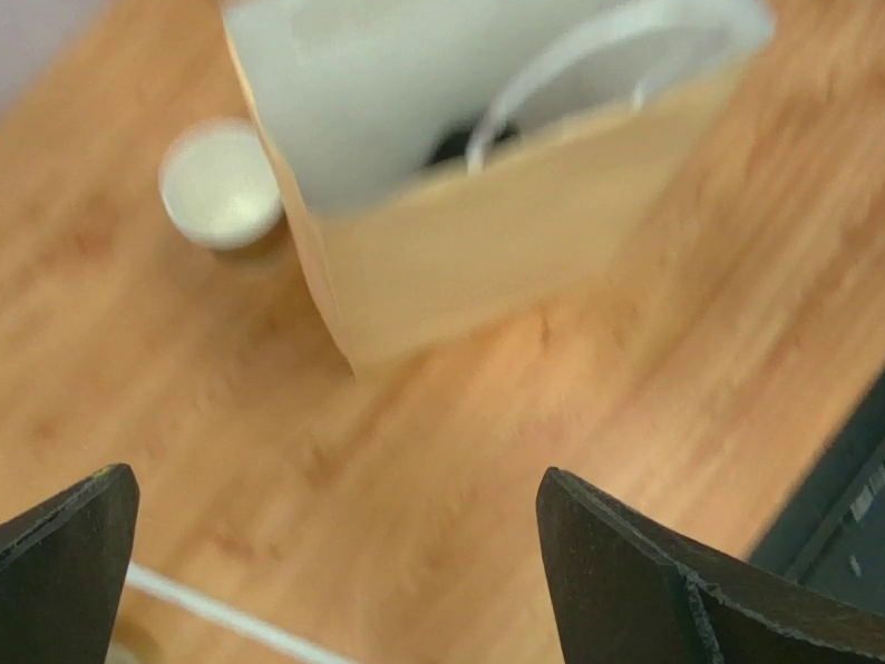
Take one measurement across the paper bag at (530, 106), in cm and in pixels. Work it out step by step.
Real size ~ 21.8 cm
Endpoints: (282, 189), (772, 27)
Apparent size = sqrt((772 - 282)**2 + (189 - 27)**2) = 516 px
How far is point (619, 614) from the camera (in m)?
0.105
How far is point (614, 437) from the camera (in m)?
0.532
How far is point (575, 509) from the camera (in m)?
0.124
